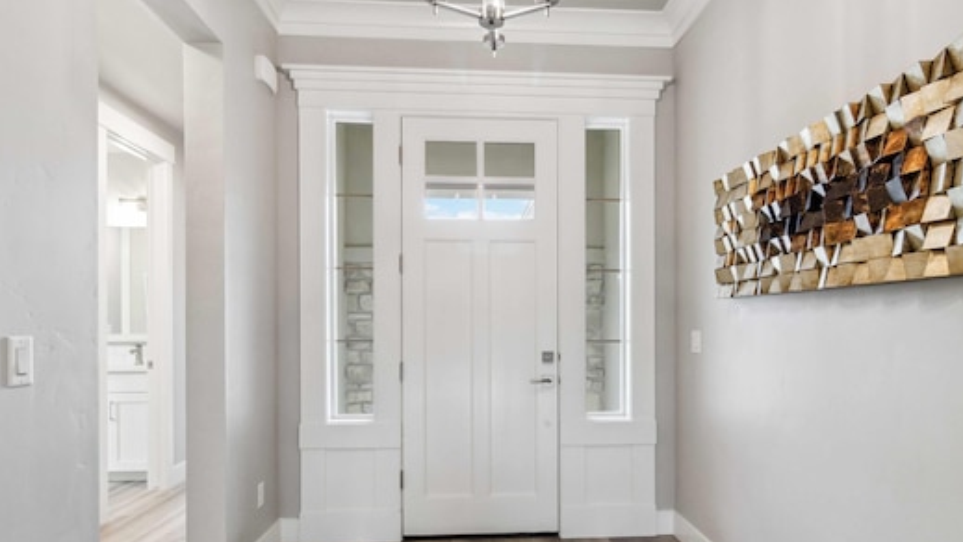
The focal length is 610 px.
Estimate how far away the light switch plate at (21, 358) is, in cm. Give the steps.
Edge pixels: (19, 335), (19, 387)
Physical size ≈ 11.4 cm
Size in pixels = 387 − 335 = 52 px
Distance = focal length × physical size ÷ size in pixels = 610 × 11.4 ÷ 52 = 133.7 cm
